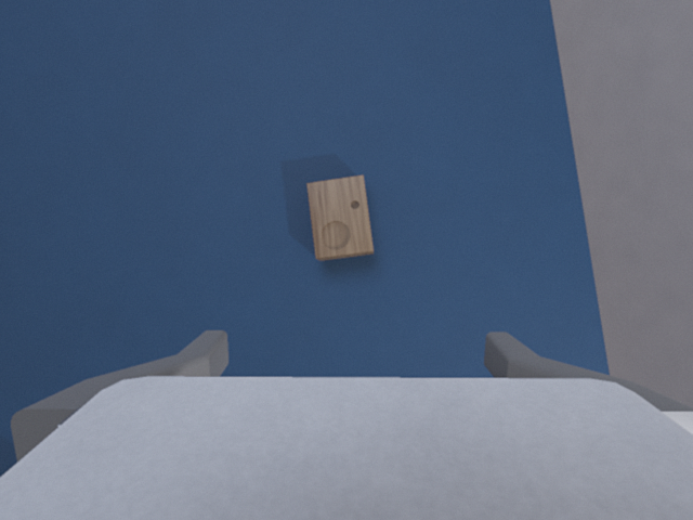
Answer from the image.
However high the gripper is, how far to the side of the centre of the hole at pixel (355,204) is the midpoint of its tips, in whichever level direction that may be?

9 centimeters

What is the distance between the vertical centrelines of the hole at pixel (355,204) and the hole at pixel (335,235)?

3 centimeters

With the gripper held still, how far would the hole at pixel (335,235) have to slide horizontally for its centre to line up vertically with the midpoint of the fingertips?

7 centimeters

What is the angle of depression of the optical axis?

84 deg

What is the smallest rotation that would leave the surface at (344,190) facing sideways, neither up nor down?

90 deg

